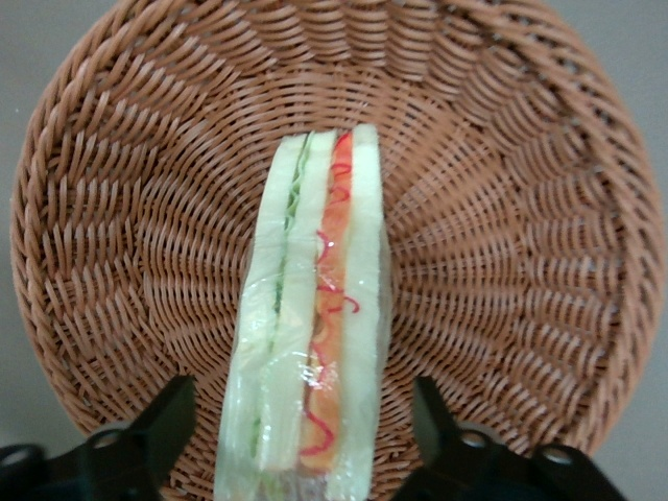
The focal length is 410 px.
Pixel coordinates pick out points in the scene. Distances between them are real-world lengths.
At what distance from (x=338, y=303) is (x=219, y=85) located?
0.434ft

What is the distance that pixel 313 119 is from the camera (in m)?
0.205

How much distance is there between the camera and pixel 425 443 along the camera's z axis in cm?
12.7

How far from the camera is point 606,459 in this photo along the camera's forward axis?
0.815 feet

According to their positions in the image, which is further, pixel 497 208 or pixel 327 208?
pixel 497 208

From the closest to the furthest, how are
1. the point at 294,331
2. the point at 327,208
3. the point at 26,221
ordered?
1. the point at 294,331
2. the point at 327,208
3. the point at 26,221

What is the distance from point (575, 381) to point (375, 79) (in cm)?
17.2

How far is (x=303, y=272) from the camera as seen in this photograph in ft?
0.478

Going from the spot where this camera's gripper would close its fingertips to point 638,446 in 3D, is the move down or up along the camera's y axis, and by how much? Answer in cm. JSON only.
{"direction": "down", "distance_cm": 6.3}

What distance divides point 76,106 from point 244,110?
7.4 cm

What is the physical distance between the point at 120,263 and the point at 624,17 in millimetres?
288

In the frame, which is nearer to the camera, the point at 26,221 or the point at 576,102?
the point at 576,102

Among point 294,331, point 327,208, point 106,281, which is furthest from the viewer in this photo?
point 106,281

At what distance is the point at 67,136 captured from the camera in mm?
181

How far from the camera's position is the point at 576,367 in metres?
0.187

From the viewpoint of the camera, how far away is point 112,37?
0.164 m

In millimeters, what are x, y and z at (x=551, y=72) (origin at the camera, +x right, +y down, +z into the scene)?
(80, -68, 149)

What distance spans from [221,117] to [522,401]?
0.213 meters

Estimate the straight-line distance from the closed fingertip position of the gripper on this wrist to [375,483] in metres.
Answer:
0.110

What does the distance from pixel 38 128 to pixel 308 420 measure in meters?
0.171

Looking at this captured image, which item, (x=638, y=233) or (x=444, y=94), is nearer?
(x=638, y=233)

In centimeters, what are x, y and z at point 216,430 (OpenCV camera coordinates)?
(-7.3, 10.6, 24.5)

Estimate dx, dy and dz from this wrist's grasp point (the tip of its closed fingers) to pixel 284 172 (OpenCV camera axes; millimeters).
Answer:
(-10, -88, 11)

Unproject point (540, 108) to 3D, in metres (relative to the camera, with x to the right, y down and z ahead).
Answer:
(0.082, -0.060, 0.163)

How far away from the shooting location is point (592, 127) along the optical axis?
0.500ft

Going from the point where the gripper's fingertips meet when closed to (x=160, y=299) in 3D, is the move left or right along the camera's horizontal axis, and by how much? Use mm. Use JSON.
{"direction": "left", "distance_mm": 92}

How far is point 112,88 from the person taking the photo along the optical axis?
7.03 inches
